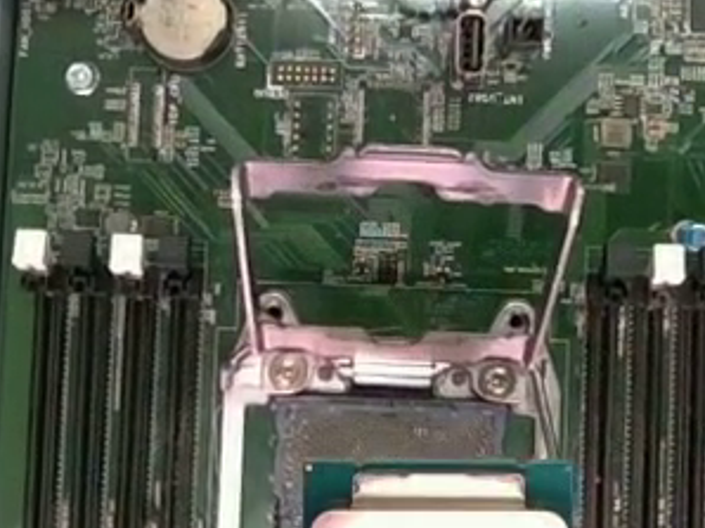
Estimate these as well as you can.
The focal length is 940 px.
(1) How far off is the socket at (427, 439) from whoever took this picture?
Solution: approximately 0.212 m
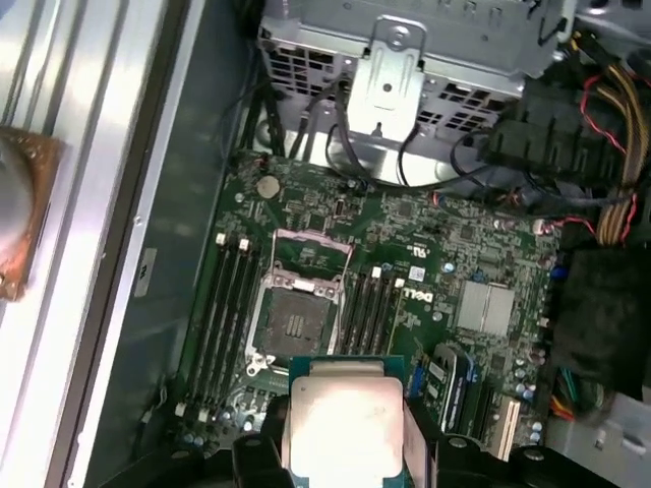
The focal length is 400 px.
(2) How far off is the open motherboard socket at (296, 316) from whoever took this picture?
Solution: approximately 0.353 m
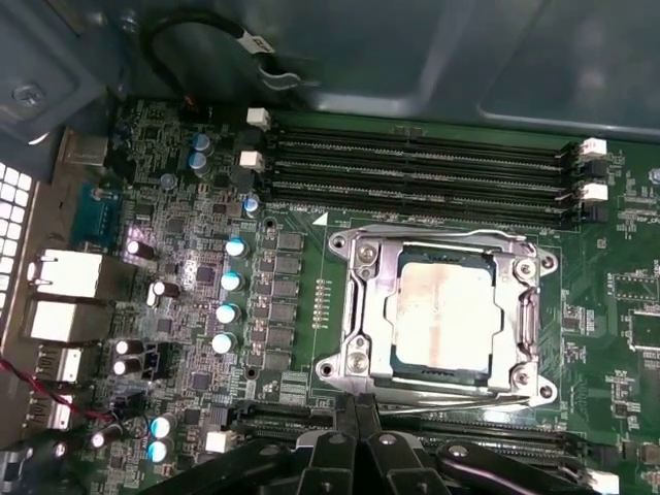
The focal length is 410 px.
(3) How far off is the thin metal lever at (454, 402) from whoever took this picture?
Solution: approximately 0.172 m
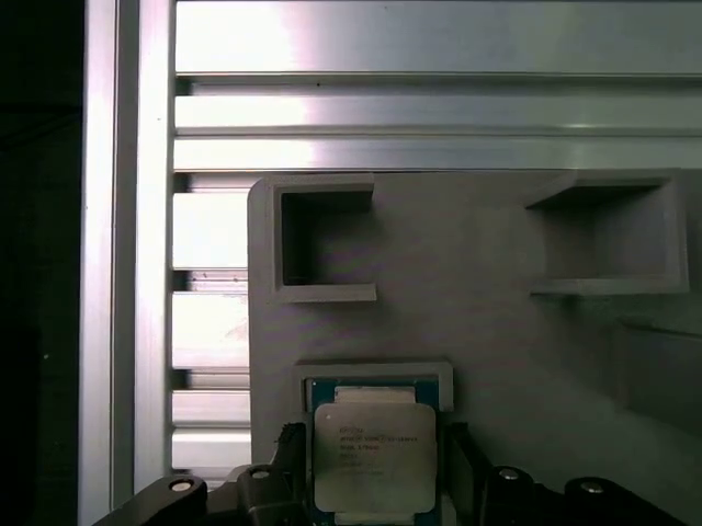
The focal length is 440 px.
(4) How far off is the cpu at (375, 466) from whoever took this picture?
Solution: approximately 0.149 m
